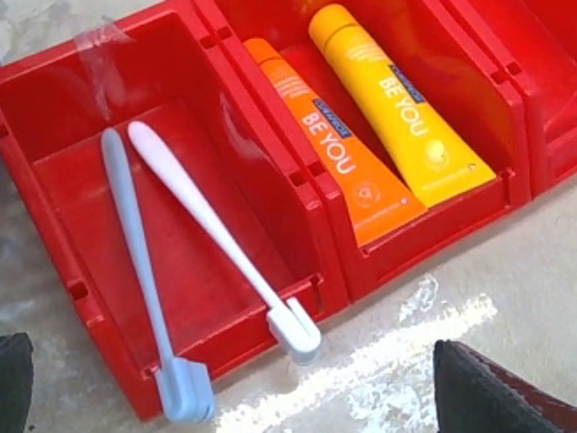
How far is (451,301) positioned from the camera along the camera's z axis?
1.276ft

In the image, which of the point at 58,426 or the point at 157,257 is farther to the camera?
the point at 157,257

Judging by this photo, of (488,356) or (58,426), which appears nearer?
(58,426)

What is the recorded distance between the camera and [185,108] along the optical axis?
415 mm

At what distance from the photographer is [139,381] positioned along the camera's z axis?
1.009 feet

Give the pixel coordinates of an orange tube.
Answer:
(331, 146)

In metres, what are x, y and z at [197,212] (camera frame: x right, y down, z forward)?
(-0.048, -0.002, 0.362)

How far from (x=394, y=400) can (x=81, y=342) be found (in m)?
0.17

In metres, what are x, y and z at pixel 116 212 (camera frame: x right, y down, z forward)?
(-0.093, -0.002, 0.370)

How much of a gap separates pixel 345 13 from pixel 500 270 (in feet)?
0.59

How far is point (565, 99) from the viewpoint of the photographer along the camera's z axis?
1.470 feet

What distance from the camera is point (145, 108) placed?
410 mm

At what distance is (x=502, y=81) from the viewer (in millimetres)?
359

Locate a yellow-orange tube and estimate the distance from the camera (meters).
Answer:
(401,110), 0.385 meters

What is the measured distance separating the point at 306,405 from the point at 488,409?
10.10 inches

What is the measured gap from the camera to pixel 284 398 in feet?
1.18

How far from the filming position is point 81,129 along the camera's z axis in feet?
1.30

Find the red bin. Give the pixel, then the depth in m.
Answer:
[48,97], 0.363 m

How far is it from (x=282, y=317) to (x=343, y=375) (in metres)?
0.07

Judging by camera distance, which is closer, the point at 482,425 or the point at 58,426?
the point at 482,425
